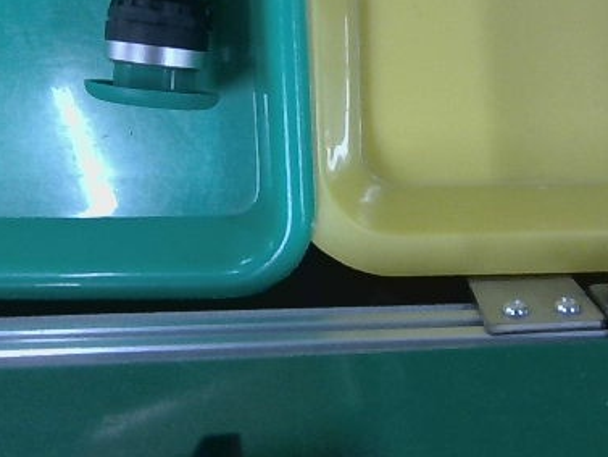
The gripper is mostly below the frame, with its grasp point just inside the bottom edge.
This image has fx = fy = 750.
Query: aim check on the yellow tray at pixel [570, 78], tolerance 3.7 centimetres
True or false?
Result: false
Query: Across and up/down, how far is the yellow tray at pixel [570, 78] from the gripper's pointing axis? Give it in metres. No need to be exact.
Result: right 0.04 metres, then up 0.08 metres
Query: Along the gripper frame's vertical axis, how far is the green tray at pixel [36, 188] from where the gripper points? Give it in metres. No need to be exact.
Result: up 0.04 metres
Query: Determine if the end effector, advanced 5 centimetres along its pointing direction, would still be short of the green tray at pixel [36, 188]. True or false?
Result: true
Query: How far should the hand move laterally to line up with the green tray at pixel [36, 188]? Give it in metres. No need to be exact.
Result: left 0.14 metres
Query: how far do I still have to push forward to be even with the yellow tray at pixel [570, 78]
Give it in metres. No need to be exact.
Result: around 0.11 metres
